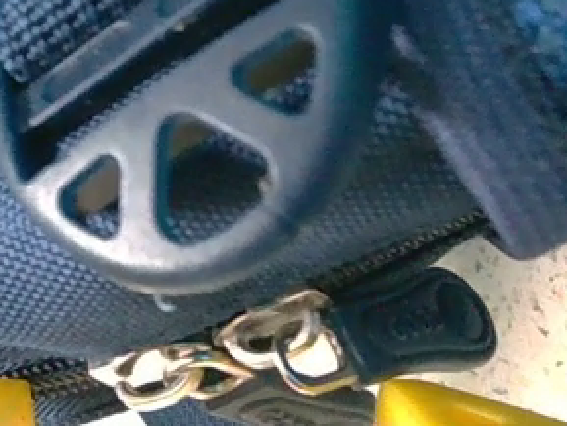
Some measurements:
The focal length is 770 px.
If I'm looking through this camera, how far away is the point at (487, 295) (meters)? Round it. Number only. 0.23
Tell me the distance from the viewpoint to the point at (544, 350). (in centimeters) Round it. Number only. 22
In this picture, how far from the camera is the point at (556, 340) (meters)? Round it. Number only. 0.22
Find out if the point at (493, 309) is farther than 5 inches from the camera Yes.
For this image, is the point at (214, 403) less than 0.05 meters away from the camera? No.
